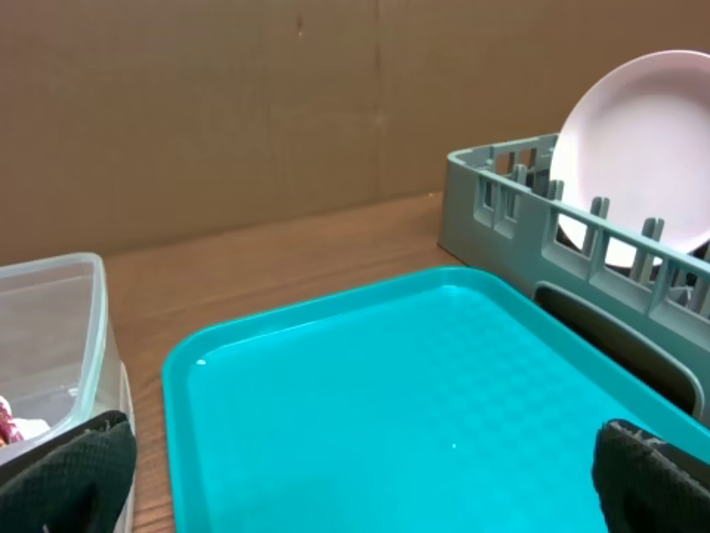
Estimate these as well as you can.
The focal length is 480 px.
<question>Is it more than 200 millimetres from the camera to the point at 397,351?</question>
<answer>Yep.</answer>
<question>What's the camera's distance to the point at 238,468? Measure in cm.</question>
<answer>29.6 centimetres.</answer>
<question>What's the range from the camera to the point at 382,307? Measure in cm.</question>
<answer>44.2 centimetres.</answer>
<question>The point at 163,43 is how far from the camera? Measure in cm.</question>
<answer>50.2 centimetres.</answer>
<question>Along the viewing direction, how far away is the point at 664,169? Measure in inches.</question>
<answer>16.1 inches.</answer>
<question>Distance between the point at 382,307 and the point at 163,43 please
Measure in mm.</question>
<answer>356 millimetres.</answer>
